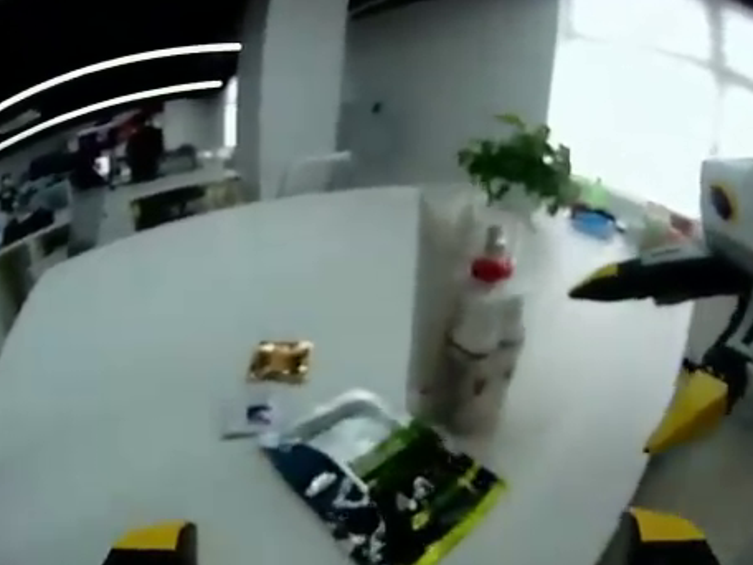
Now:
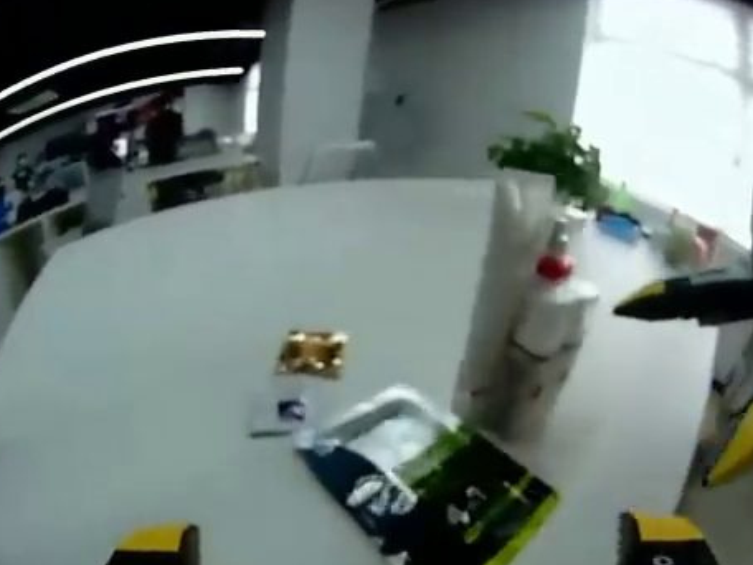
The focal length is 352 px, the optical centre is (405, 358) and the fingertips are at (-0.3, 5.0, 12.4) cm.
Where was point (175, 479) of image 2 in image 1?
[157, 481]
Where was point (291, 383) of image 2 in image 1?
[260, 389]
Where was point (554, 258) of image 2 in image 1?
[490, 261]
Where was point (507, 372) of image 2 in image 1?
[449, 371]
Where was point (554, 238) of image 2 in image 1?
[491, 242]
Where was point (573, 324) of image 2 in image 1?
[511, 321]
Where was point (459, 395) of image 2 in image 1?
[410, 394]
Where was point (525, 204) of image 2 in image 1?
[453, 213]
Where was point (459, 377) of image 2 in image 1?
[409, 377]
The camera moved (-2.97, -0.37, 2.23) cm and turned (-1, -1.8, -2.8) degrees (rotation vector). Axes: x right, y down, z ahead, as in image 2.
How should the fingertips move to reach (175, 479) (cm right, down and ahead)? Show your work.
Match in image 1: (157, 481)
Lens distortion: too large to triangulate
Depth by eye ≈ 19.4 cm
Right of the camera ≈ -15.9 cm
Down from the camera ≈ 8.4 cm
Offset = (right, down, depth) - fingertips = (-15.9, 8.4, 19.4) - (-0.3, 5.0, 12.4) = (-15.6, 3.4, 7.0) cm
Would closing now pinch that exact spot? no
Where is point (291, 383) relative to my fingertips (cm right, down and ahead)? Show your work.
Match in image 1: (260, 389)
Lens distortion: too large to triangulate
Depth by eye ≈ 28.8 cm
Right of the camera ≈ -9.7 cm
Down from the camera ≈ 2.1 cm
Offset = (right, down, depth) - fingertips = (-9.7, 2.1, 28.8) - (-0.3, 5.0, 12.4) = (-9.4, -2.9, 16.4) cm
Would closing now pinch that exact spot? no
